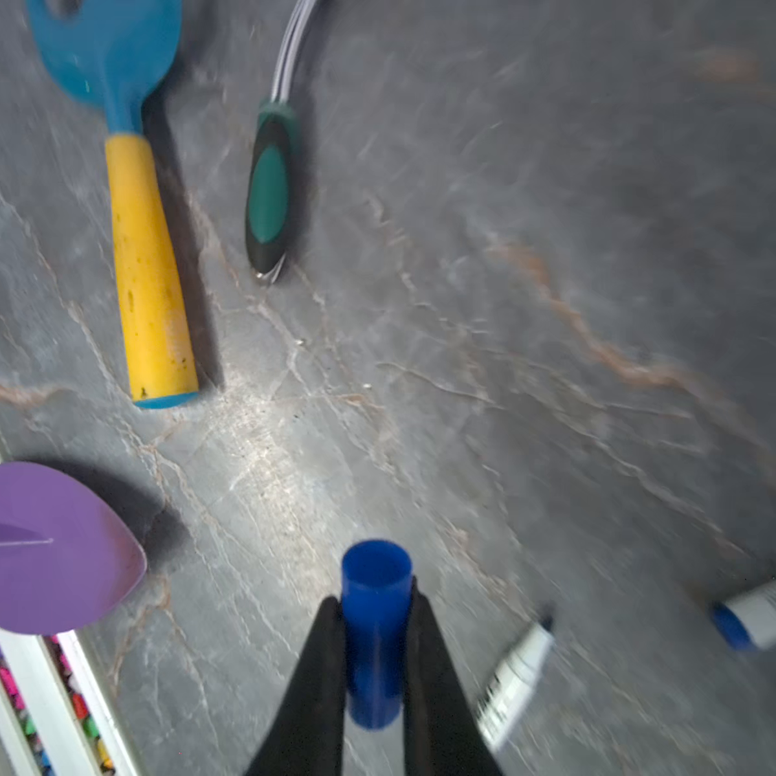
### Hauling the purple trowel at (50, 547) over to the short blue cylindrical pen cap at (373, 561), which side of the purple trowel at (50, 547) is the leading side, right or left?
Right

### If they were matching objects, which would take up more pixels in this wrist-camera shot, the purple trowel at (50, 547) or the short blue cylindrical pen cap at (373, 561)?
The short blue cylindrical pen cap

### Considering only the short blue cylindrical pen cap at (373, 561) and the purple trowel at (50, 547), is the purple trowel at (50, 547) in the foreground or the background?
The background

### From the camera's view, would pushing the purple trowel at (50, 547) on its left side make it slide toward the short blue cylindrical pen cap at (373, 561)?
Yes

